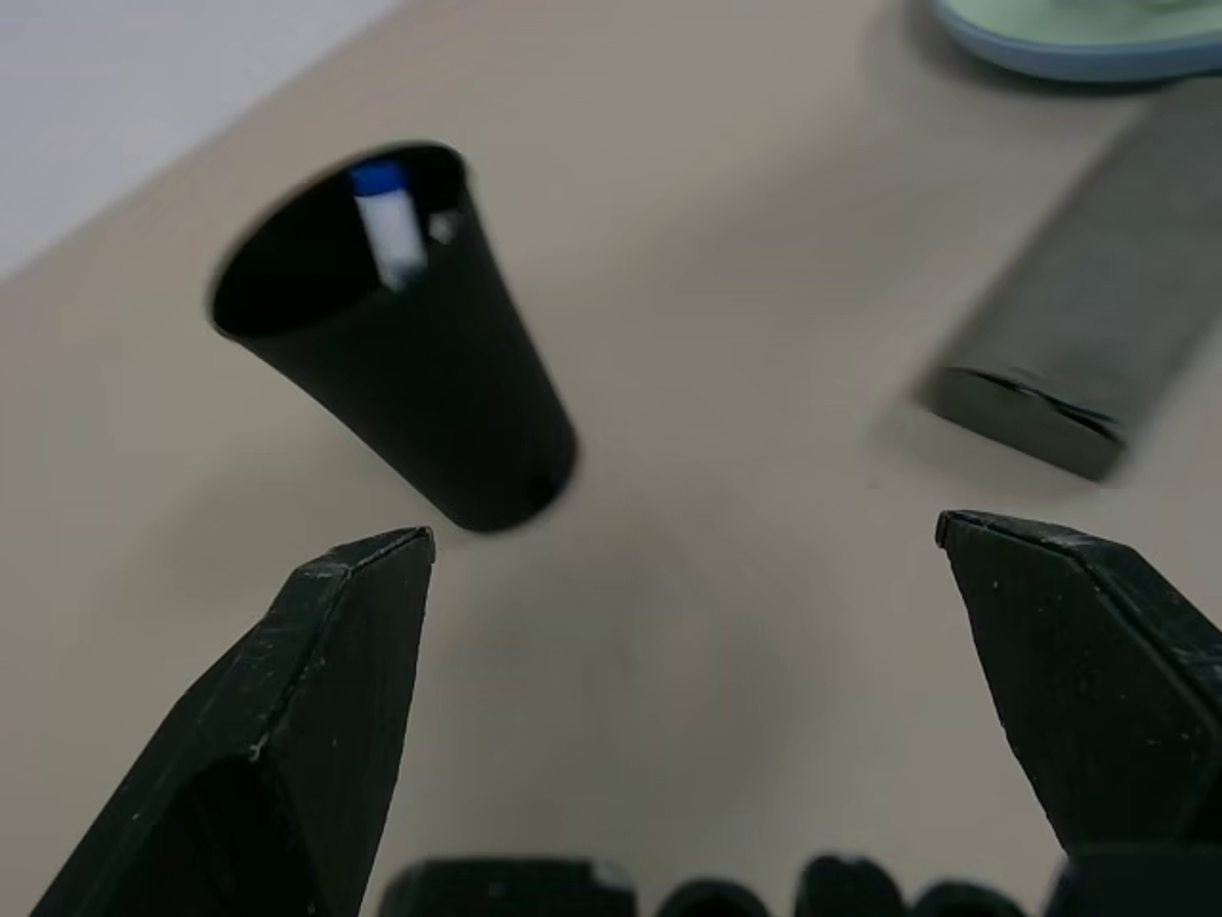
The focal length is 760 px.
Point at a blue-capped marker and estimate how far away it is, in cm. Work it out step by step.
Pixel: (388, 214)
Endpoints: (365, 230), (412, 216)
Span in the image = √((412 - 365)² + (230 - 216)²) = 49 px
Actual span ≈ 1.5 cm
Distance = focal length · actual span / span in the image = 760 · 1.5 / 49 = 23.3 cm
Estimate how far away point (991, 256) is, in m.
0.268
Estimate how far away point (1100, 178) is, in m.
0.258
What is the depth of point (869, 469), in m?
0.237
